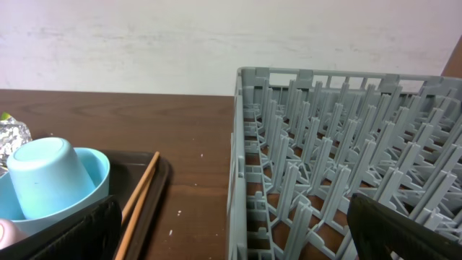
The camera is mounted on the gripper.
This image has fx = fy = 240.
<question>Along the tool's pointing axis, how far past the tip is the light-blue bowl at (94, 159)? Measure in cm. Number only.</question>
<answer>19.3</answer>
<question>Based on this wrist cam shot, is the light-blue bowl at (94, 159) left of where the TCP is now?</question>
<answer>Yes</answer>
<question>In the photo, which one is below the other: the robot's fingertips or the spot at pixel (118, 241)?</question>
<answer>The spot at pixel (118, 241)</answer>
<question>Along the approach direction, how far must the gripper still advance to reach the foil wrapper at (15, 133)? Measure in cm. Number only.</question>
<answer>24.6</answer>
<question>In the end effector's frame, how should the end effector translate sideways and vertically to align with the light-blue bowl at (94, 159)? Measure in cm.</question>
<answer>18.1 left / 9.5 down</answer>
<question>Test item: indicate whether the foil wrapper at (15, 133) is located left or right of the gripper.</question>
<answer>left</answer>
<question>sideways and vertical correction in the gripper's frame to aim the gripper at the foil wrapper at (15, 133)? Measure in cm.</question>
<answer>32.8 left / 8.2 down</answer>
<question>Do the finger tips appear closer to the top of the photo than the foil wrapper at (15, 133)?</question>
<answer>No</answer>
